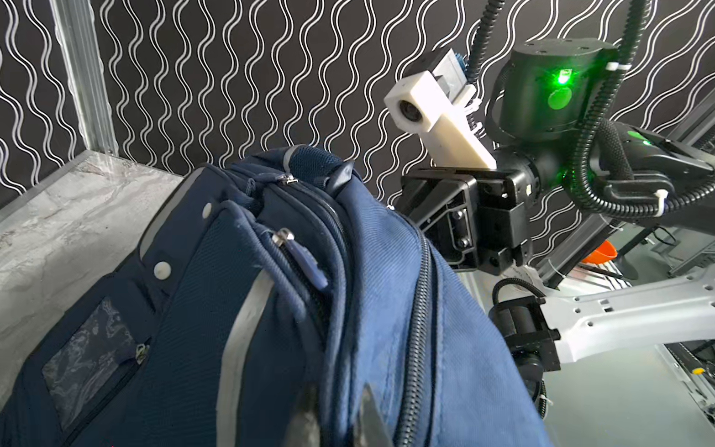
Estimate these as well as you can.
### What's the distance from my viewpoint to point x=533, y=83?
about 0.226 m

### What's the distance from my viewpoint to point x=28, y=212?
about 0.429 m

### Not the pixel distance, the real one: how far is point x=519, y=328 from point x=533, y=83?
about 0.293 m

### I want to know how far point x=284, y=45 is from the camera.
about 0.499 m

